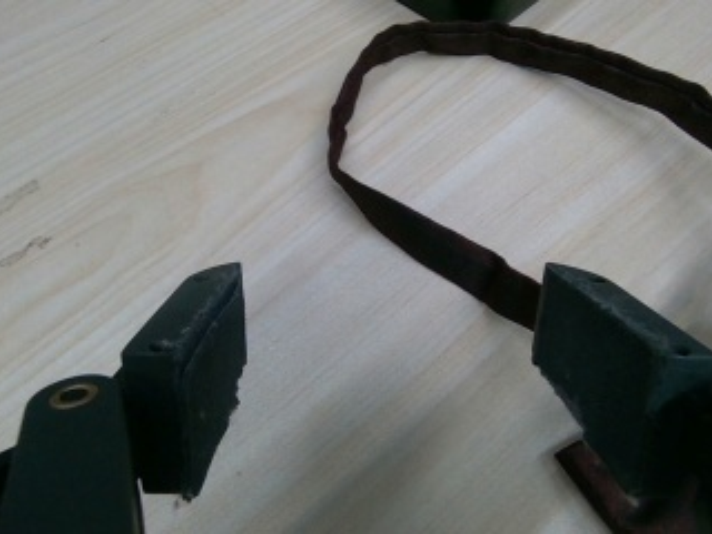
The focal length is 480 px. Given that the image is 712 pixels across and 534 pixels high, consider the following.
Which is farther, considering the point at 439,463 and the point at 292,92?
the point at 292,92

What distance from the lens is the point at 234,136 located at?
0.596 feet

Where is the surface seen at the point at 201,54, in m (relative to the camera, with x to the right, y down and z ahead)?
(-0.066, -0.090, 0.203)

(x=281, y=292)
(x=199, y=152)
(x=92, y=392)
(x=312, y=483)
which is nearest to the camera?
(x=92, y=392)

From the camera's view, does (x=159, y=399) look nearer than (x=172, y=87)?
Yes

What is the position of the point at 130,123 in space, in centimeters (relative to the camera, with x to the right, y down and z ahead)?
(-8.9, -5.6, 18.8)

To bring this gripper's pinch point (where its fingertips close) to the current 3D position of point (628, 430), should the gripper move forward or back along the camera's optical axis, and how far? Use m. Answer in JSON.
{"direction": "back", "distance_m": 0.038}

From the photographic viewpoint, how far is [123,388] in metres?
0.068

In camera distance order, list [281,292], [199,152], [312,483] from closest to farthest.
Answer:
[312,483]
[281,292]
[199,152]

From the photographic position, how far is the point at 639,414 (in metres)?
0.073

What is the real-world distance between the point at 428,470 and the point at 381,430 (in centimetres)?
1.6

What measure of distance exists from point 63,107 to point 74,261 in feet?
0.247

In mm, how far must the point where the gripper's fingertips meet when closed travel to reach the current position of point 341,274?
42

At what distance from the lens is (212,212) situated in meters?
0.167

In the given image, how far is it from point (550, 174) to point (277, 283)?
0.100 metres

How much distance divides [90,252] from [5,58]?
11.9cm

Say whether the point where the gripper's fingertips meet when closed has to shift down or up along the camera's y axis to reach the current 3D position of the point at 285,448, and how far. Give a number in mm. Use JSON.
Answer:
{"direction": "down", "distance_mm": 42}

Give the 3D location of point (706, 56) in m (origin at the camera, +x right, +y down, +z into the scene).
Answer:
(0.136, -0.082, 0.188)

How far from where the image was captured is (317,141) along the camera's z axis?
0.179 meters

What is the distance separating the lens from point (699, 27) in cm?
19.5

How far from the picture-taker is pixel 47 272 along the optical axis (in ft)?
0.524

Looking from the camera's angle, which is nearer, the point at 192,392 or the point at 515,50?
the point at 192,392

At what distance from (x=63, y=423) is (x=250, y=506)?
0.259 feet

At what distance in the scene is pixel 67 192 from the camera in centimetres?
17.4

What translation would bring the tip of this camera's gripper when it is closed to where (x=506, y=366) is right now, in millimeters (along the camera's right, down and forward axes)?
(35, 21, 25)

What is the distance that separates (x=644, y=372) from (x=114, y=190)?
171mm

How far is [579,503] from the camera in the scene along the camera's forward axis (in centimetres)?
12.2
